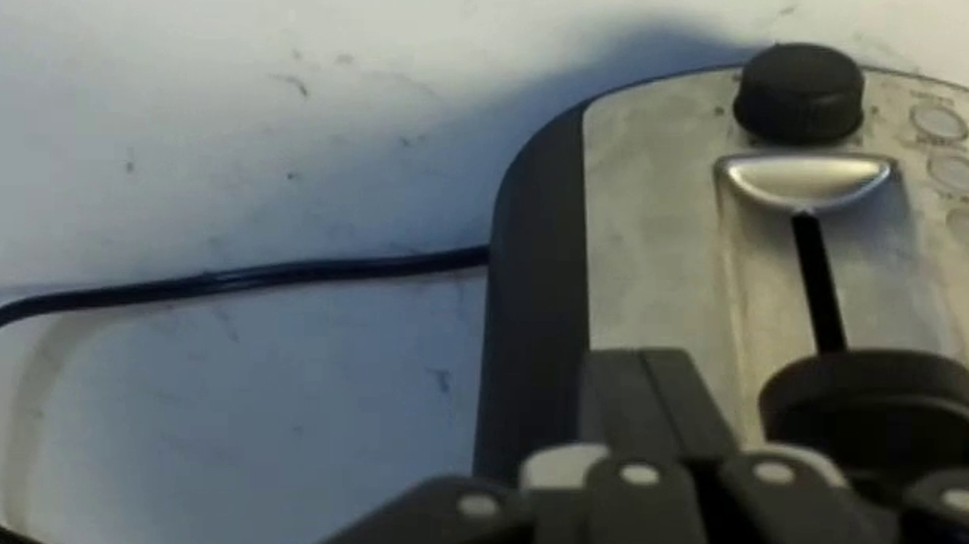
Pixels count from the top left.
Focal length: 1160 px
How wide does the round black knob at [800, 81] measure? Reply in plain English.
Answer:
A gripper closing on the round black knob at [800, 81] needs an opening of about 2.7 centimeters.
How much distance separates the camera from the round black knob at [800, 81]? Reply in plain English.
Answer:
The round black knob at [800, 81] sits 26.3 centimeters from the camera.
